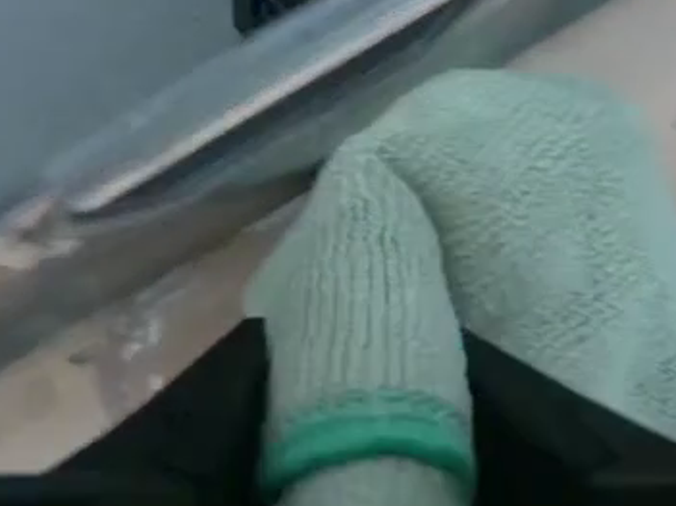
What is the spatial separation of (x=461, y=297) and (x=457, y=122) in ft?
0.104

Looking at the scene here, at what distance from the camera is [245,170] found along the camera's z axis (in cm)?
15.8

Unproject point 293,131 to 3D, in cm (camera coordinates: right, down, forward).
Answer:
(-1.2, -3.1, 15.9)

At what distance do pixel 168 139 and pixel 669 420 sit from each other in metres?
0.123

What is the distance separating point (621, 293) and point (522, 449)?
0.196 feet

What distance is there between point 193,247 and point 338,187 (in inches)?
2.80

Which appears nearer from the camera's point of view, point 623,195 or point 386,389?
point 386,389

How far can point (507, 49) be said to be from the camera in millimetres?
178

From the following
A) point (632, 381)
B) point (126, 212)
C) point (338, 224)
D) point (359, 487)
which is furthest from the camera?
point (126, 212)

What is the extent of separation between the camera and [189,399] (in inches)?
2.87

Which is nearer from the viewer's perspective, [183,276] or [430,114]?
[430,114]

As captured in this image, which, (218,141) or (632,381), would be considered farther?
(218,141)

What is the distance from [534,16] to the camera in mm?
175

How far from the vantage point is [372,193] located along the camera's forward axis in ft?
0.336

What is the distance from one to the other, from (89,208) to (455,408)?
0.107 metres

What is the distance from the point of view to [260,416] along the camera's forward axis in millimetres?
83

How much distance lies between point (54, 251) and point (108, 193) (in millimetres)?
19

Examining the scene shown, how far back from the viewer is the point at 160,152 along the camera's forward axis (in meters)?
0.150

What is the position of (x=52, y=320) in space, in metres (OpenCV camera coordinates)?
(-0.075, 0.018, 0.158)

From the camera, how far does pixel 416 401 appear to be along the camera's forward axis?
0.074m

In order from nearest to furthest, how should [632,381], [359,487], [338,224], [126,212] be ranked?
[359,487] < [338,224] < [632,381] < [126,212]

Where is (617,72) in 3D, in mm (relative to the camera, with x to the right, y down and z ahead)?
(81, -53, 186)

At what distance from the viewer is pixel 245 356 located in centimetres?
8.7
